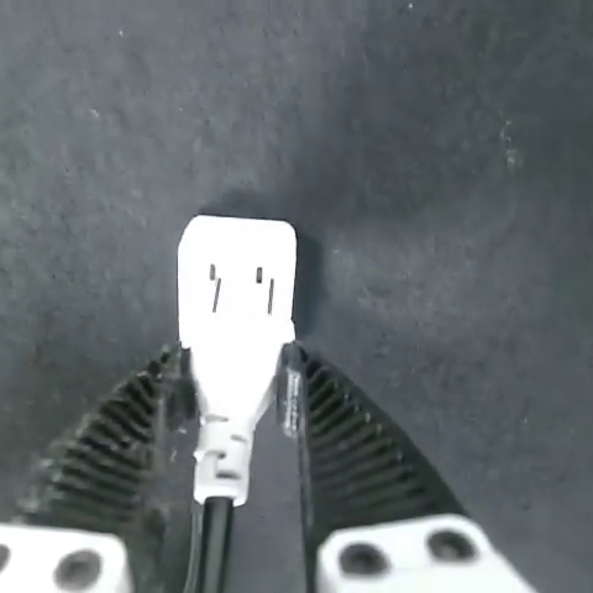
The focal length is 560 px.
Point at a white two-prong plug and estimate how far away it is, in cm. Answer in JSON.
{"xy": [239, 262], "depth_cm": 14.1}
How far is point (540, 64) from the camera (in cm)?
13.2
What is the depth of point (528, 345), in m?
0.17
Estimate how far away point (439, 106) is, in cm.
13.8
